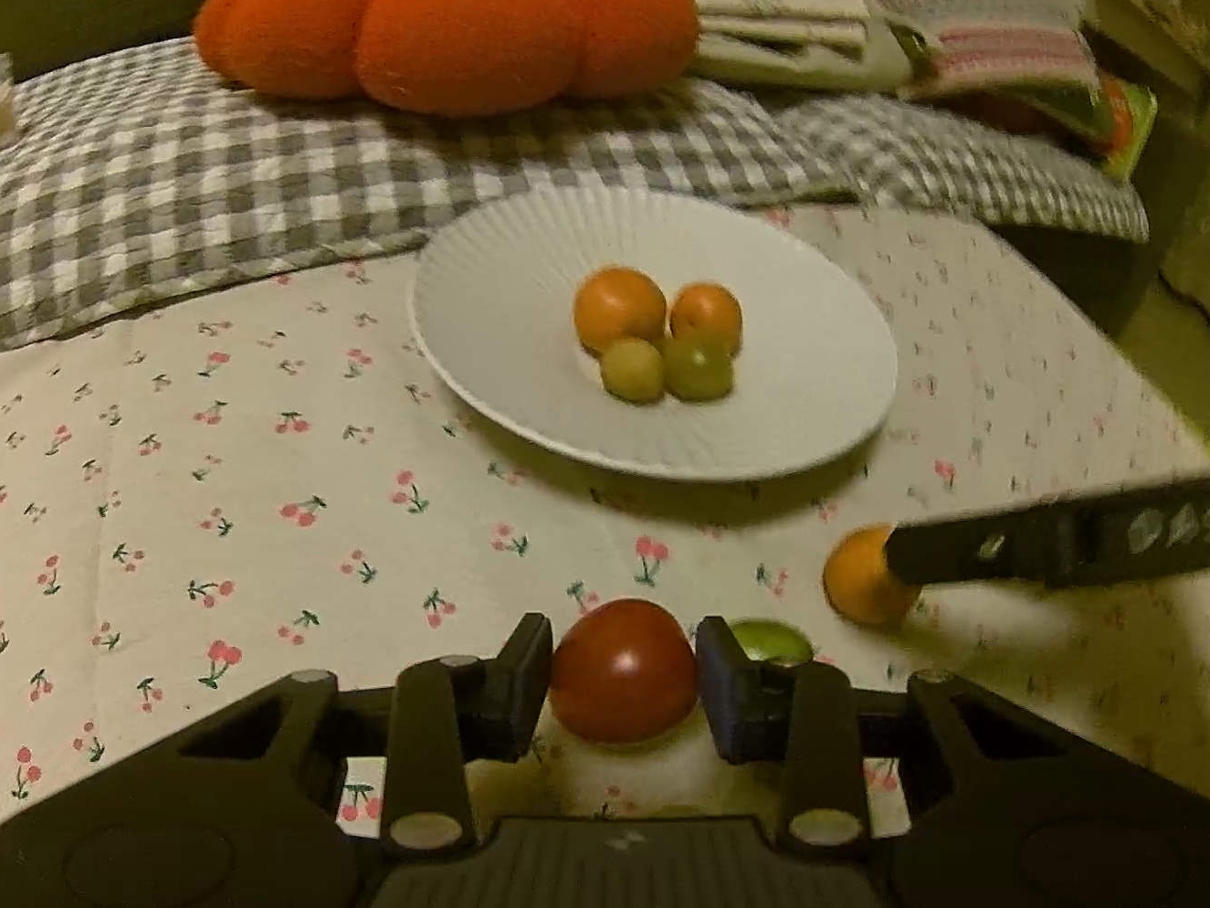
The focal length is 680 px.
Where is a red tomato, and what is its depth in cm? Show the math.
Pixel: (626, 662)
Edges: (622, 599), (622, 743)
Size in the image = 743 − 599 = 144 px
Real size ≈ 3.4 cm
Depth = focal length × real size / size in the image = 680 × 3.4 / 144 = 16.1 cm
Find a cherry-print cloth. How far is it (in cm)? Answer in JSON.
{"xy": [184, 505], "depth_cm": 22.3}
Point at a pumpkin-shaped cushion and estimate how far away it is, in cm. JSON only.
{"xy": [417, 27], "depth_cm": 29.3}
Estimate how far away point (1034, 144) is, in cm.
64.4
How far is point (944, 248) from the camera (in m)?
0.448
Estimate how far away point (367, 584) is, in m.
0.217
